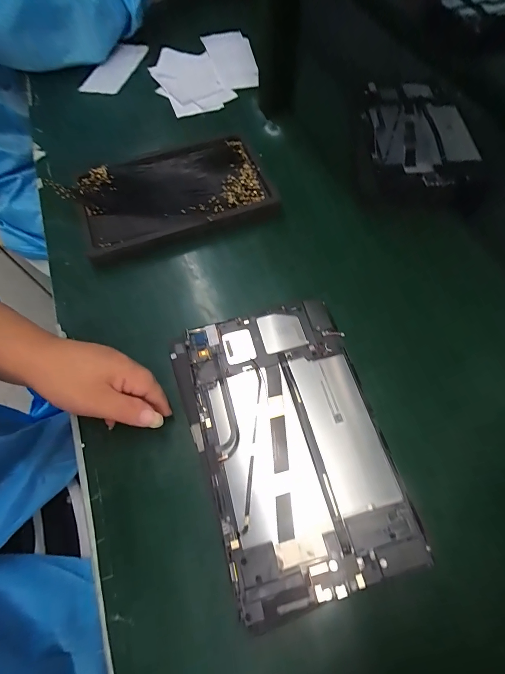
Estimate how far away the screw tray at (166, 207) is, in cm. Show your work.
Opposite edges: (82, 219), (264, 173)
Actual span ≈ 25.3 cm
Apparent span = √((264 − 82)² + (219 − 173)²) = 188 px
Focal length ≈ 330 px
Depth = focal length × actual span / apparent span = 330 × 25.3 / 188 = 44.4 cm
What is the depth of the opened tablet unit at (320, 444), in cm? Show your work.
Opposite edges: (242, 319), (341, 599)
Actual span ≈ 25.9 cm
Apparent span = √((341 − 242)² + (599 − 319)²) = 297 px
Depth = focal length × actual span / apparent span = 330 × 25.9 / 297 = 28.8 cm
